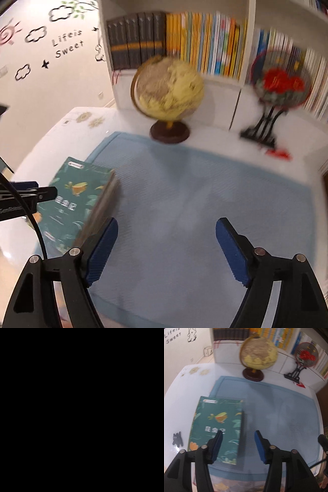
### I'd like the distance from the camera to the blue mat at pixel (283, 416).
35.9 cm.

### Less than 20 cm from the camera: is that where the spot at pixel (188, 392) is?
No.

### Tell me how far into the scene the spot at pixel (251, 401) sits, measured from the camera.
36.6 cm.

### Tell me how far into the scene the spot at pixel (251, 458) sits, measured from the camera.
26.3 cm.

